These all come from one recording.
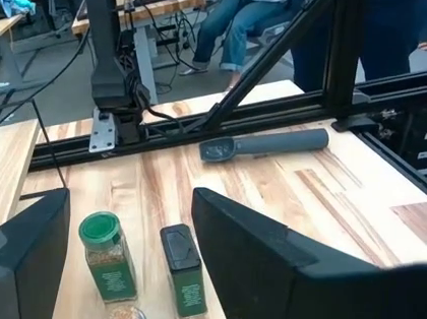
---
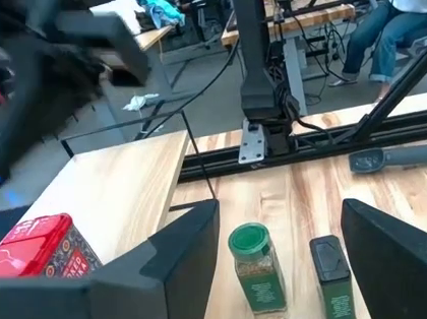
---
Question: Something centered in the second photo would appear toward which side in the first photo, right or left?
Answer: left

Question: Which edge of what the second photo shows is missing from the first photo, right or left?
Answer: left

